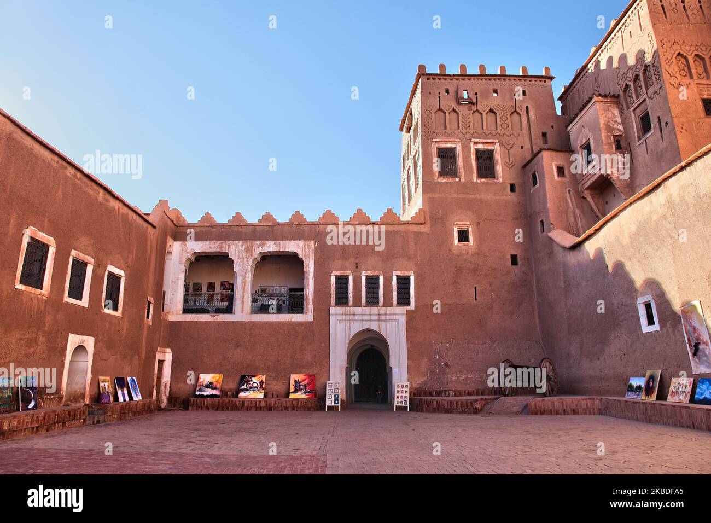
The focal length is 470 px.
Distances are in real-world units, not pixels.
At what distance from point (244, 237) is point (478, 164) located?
37.6ft

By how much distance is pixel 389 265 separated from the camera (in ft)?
67.3

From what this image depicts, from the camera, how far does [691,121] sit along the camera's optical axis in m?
15.5

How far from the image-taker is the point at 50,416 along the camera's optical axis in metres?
10.5

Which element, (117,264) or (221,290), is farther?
(221,290)

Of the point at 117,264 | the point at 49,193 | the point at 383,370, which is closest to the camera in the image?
the point at 49,193

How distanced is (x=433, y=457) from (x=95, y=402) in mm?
11848

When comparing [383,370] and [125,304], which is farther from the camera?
[383,370]

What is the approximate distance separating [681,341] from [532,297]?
8486 mm

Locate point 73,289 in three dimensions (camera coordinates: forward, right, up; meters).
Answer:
(13.67, -8.21, -0.80)

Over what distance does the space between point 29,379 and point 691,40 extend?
23388 millimetres

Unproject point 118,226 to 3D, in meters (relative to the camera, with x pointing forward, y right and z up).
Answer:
(16.02, -8.09, 1.19)

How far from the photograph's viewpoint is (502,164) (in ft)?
72.8

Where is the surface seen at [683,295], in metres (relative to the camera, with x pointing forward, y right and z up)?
(11.70, 8.19, -0.85)

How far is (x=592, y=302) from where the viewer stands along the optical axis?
16344mm

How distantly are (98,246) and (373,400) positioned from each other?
1626 cm

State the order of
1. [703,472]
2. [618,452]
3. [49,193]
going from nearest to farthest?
1. [703,472]
2. [618,452]
3. [49,193]

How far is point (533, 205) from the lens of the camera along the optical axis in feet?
68.8

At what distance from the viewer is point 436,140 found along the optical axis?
22.6 meters

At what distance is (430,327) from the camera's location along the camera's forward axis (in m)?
19.8

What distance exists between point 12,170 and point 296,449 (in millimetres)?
9793

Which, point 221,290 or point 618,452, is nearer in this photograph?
point 618,452

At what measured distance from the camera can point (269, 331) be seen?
19.7 metres
